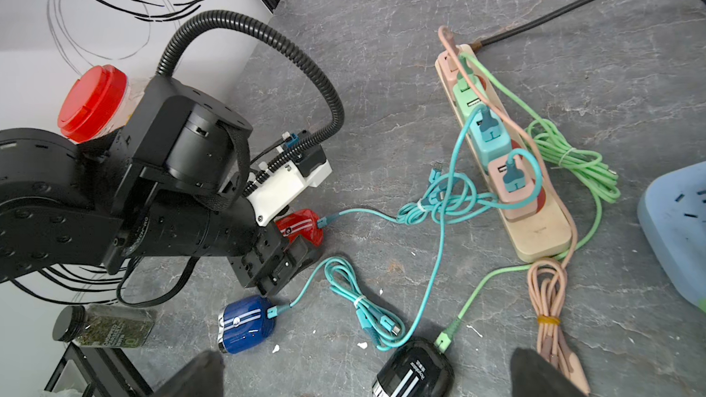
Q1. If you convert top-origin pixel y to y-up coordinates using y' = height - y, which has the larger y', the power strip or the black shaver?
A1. The power strip

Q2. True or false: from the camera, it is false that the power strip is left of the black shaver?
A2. True

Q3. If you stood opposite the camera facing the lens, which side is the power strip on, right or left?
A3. Left

